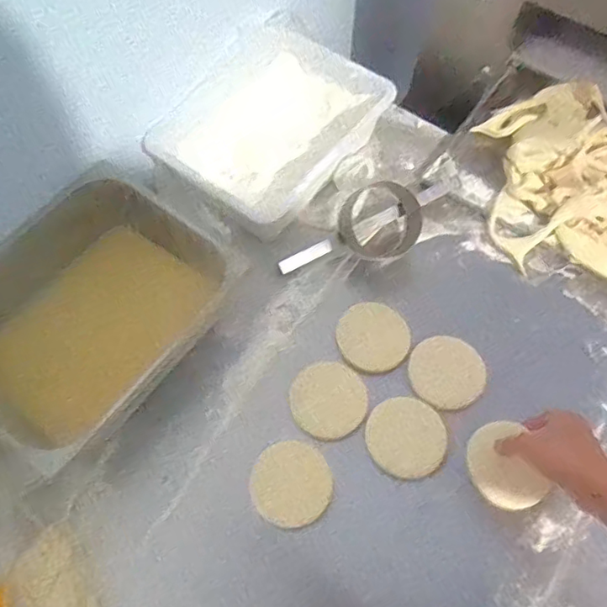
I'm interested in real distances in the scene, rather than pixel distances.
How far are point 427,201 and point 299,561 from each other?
1.705 ft

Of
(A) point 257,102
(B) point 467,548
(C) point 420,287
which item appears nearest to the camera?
(B) point 467,548

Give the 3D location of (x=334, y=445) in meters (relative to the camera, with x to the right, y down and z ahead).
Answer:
(0.037, 0.172, 0.662)

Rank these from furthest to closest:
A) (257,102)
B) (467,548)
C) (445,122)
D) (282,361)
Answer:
(445,122) > (257,102) > (282,361) > (467,548)

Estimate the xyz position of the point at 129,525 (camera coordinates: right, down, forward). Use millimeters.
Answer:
(-198, 252, 618)

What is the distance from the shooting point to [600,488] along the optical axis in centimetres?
47.5

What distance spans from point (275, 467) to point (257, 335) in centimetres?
16.9

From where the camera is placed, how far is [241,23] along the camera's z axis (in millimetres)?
817

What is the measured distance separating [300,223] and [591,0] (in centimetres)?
49.2

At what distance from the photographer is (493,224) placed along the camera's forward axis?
806 millimetres

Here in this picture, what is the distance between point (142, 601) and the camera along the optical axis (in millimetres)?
590

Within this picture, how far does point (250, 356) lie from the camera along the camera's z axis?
695 millimetres

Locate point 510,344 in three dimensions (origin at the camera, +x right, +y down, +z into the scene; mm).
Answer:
(282, 56, 744)

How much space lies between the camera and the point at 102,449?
646 millimetres

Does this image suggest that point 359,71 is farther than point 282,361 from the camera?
Yes

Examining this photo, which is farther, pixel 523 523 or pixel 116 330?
pixel 116 330

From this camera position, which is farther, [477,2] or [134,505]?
[477,2]

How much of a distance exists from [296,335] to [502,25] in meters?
0.56

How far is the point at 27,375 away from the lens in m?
0.66

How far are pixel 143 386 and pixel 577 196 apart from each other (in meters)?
0.65

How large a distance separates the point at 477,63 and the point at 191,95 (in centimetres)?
46.5

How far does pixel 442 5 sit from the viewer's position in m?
0.86

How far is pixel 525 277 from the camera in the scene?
2.536 feet
